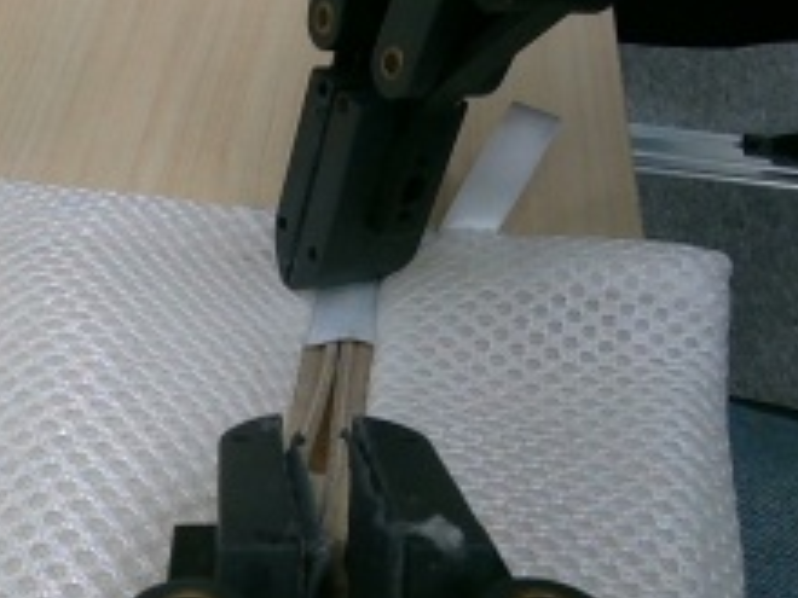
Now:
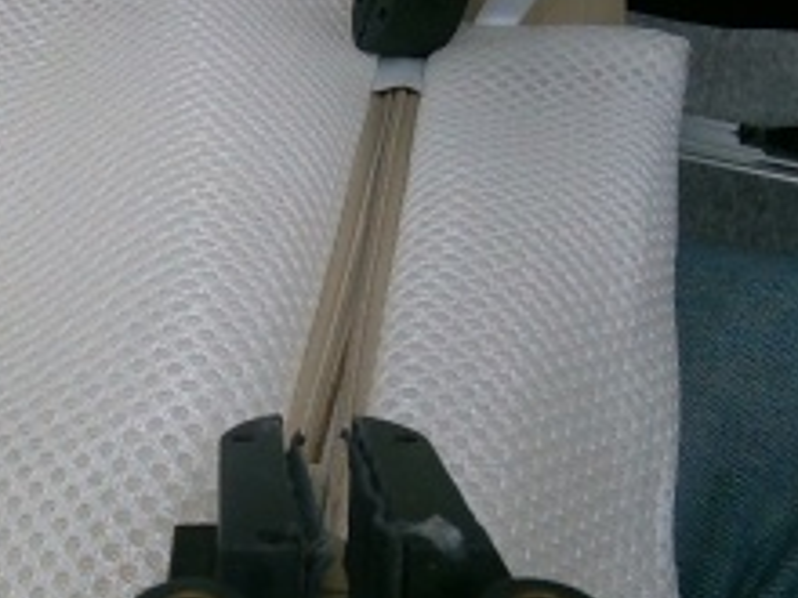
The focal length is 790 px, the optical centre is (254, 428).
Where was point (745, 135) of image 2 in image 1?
[749, 146]
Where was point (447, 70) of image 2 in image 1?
[409, 300]
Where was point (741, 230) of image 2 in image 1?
[756, 247]
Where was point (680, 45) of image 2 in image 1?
[706, 256]
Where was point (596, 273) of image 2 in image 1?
out of view
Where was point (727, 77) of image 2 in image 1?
[723, 86]
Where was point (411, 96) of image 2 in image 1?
[363, 347]
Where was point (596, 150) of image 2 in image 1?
[620, 430]
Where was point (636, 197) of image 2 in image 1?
[683, 506]
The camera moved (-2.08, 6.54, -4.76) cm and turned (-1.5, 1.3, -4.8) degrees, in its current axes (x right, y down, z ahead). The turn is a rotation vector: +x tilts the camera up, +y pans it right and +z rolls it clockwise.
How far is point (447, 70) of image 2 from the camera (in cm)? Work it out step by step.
In image 1: (409, 300)
Lens distortion: small
Corrected for the turn = (409, 300) rotated by (1.5, -1.3, 4.8) degrees = (402, 292)
Shift in y = 292 − 70 = 222 px
Pixels from centre = 292 − 428 = -136 px
Depth = (focal length × move down − pixels from centre × move ahead) / shift = (790 × 6.54 − (-136) × (-4.76)) / 222 = (5166.6 − 647.36) / 222 = 4519.24 / 222 = 20.4 cm
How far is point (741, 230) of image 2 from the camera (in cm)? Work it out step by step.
In image 1: (756, 247)
Lens distortion: small
Corrected for the turn = (756, 247) rotated by (1.5, -1.3, 4.8) degrees = (748, 270)
Shift in y = 270 − 230 = 40 px
Pixels from centre = 270 − 428 = -158 px
Depth = (focal length × move down − pixels from centre × move ahead) / shift = (790 × 6.54 − (-158) × (-4.76)) / 40 = (5166.6 − 752.08) / 40 = 4414.52 / 40 = 110.4 cm
